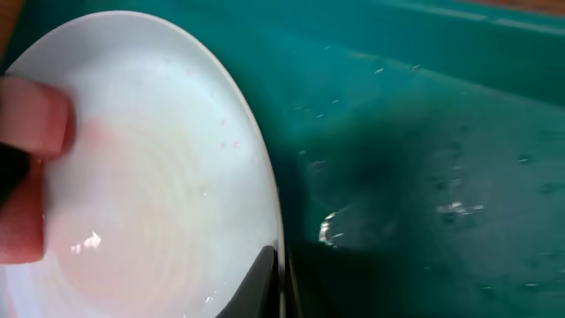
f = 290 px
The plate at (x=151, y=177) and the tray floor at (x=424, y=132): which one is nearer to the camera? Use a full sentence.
Comparing the plate at (x=151, y=177) with the tray floor at (x=424, y=132), the nearer to the camera is the tray floor.
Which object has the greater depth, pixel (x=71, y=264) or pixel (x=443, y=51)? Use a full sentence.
Of pixel (x=71, y=264) and pixel (x=443, y=51), the more distant from the viewpoint is pixel (x=71, y=264).
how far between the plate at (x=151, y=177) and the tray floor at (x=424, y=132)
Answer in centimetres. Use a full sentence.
Between the plate at (x=151, y=177) and the tray floor at (x=424, y=132), the distance is 11.3 centimeters.
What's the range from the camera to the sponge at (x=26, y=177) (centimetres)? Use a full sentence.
The sponge at (x=26, y=177) appears at a camera distance of 14.5 centimeters.
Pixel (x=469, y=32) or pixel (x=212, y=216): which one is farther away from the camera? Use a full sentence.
Checking pixel (x=469, y=32) against pixel (x=212, y=216), the farther from the camera turns out to be pixel (x=212, y=216).
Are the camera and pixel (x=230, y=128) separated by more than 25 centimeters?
No.
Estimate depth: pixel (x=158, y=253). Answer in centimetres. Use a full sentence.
Along the camera's viewing axis, pixel (x=158, y=253) is 12.4 centimeters out.
